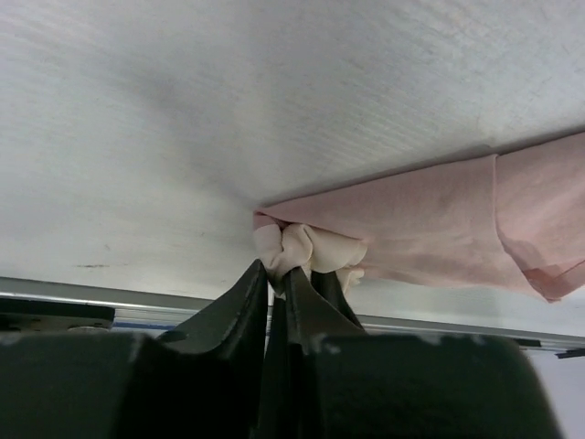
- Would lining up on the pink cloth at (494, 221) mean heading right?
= Yes.
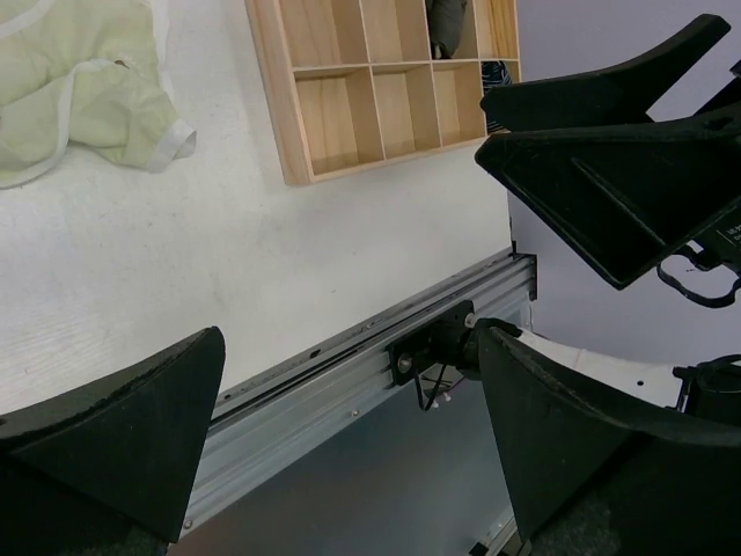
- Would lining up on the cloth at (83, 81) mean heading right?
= No.
